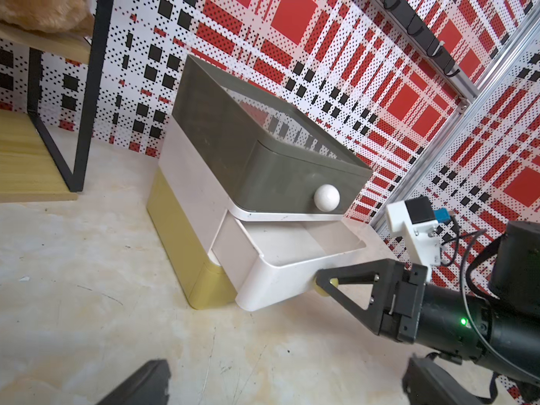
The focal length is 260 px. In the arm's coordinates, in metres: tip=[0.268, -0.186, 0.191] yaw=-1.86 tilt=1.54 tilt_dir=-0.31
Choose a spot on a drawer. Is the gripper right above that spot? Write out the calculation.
Drawer: pixel (261, 272)
Spot straight below the gripper: below the image
Offset right in the image ≈ 0.007 m
Offset up in the image ≈ 0.122 m
Image right, in the arm's axes = (cos(yaw), sin(yaw)) = (cos(-1.86), sin(-1.86)) = (-0.285, -0.958)
Image up, in the arm's axes = (-sin(yaw), cos(yaw)) = (0.958, -0.285)
Move = offset right × image right + offset up × image up = 0.007 × (-0.285, -0.958) + 0.122 × (0.958, -0.285) = (0.115, -0.041) m
Target = tip + move = (0.268, -0.186) + (0.115, -0.041) = (0.383, -0.227) m
Length of the move = √(0.115² + (-0.041)²) = 0.122 m
Lined up (within 0.02 m)? 0.122 ≥ 0.02, so no
